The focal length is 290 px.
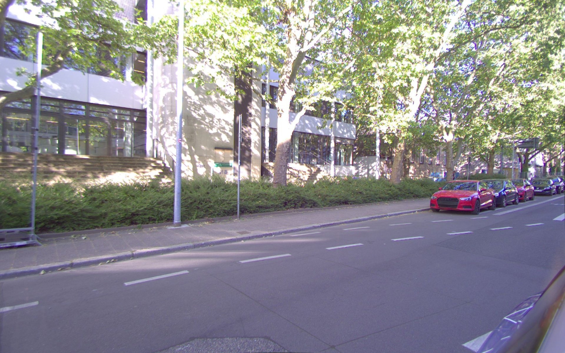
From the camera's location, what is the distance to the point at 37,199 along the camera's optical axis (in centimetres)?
671

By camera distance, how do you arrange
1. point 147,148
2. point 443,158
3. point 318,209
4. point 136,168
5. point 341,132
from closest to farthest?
point 318,209 < point 136,168 < point 147,148 < point 341,132 < point 443,158

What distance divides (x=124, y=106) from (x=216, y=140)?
22.3 ft

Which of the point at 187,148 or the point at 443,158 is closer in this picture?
the point at 187,148

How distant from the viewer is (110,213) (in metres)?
7.23

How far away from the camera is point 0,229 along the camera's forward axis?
5599 mm

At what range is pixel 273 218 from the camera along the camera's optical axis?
940cm

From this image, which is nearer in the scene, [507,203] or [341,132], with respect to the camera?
[507,203]

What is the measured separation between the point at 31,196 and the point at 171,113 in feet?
34.6

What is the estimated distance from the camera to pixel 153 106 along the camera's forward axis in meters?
17.5

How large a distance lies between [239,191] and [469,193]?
9519 millimetres

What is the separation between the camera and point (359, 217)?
10.3m

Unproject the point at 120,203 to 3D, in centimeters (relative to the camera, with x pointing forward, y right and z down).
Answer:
(772, -419, 77)

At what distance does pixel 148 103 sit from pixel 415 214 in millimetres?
14492

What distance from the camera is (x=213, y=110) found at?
1763cm

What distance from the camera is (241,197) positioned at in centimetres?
1010

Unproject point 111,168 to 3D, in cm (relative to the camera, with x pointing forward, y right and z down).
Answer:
(1371, -786, -18)

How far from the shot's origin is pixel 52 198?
6.93m

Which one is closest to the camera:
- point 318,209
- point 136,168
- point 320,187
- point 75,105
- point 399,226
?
point 399,226

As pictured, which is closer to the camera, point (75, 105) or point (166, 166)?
point (166, 166)

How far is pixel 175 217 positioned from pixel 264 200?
10.9 ft

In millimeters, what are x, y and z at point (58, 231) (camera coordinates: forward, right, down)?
(6507, -4911, 1257)

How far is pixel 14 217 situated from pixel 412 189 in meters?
17.2
